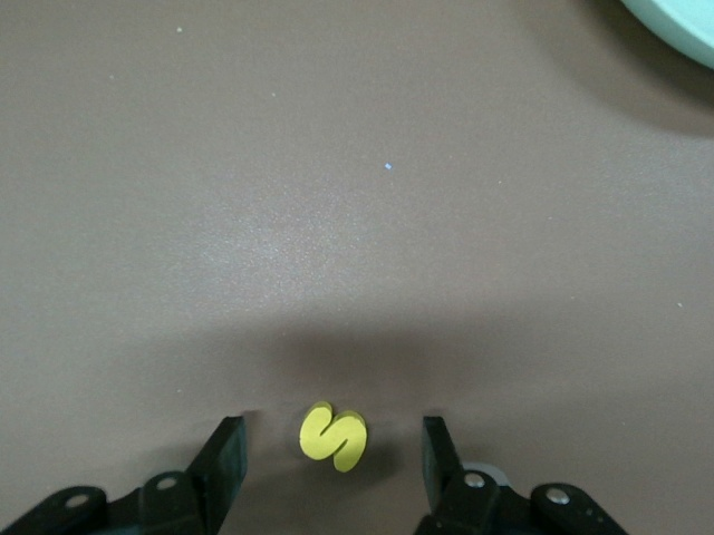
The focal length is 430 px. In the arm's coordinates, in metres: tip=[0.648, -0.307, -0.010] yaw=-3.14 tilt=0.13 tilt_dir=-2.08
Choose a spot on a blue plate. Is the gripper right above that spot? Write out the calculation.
Blue plate: pixel (683, 22)
Where the gripper would land: (333, 435)
Gap right in the image ≈ 0.129 m
Gap up in the image ≈ 0.151 m
Image right, in the arm's axes = (cos(yaw), sin(yaw)) = (cos(-3.14), sin(-3.14)) = (-1.000, -0.002)
Image up, in the arm's axes = (-sin(yaw), cos(yaw)) = (0.002, -1.000)
Move = gap right · image right + gap up · image up = 0.129 · (-1.000, -0.002) + 0.151 · (0.002, -1.000) = (-0.129, -0.151) m
Target = tip + move = (0.648, -0.307) + (-0.129, -0.151) = (0.519, -0.458) m
Length of the move = √((-0.129)² + (-0.151)²) = 0.199 m
Lined up (within 0.02 m)? 0.199 ≥ 0.02, so no
